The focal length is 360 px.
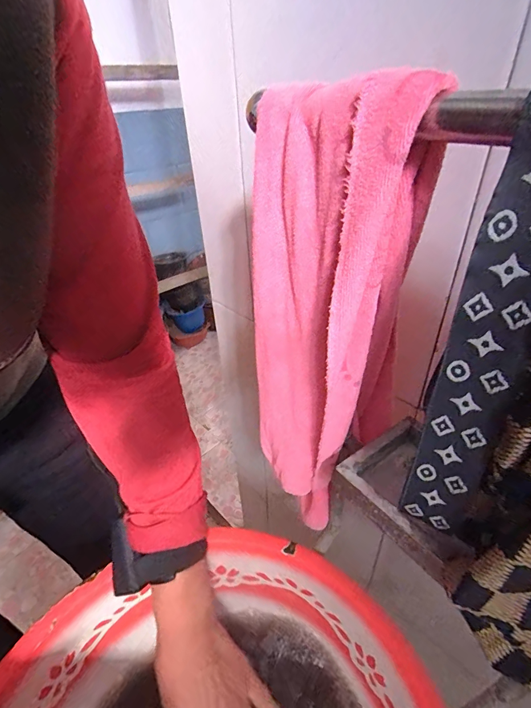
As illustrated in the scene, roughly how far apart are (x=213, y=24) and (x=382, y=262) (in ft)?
1.085

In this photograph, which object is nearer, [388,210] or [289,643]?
[388,210]

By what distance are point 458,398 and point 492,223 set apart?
7.6 centimetres

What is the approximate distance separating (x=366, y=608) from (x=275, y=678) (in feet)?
0.416

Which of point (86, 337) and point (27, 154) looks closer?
point (27, 154)

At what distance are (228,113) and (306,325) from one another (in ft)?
0.909

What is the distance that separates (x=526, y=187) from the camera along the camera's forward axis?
0.411ft

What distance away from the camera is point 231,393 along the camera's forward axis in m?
0.695

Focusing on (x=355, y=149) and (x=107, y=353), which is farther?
(x=107, y=353)

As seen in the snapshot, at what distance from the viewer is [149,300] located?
0.285 meters

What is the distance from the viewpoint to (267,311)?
283 mm

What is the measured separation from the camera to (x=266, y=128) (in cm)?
22.2

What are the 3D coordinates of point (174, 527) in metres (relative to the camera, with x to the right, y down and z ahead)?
(-0.079, 0.151, 0.315)

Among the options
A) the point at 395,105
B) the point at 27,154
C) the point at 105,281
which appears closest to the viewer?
the point at 395,105

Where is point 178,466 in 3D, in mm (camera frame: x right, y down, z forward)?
(-77, 98, 318)

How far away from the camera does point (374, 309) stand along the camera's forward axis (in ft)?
0.734

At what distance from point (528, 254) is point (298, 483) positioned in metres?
0.281

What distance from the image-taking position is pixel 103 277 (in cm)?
26.3

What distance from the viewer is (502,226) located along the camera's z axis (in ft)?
0.434

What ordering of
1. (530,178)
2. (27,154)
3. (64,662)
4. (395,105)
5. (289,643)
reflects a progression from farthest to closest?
(289,643)
(64,662)
(27,154)
(395,105)
(530,178)

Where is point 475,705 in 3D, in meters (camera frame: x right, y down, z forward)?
(0.179, 0.299, 0.309)

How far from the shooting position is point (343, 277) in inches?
7.63

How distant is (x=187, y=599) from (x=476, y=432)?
0.287 metres
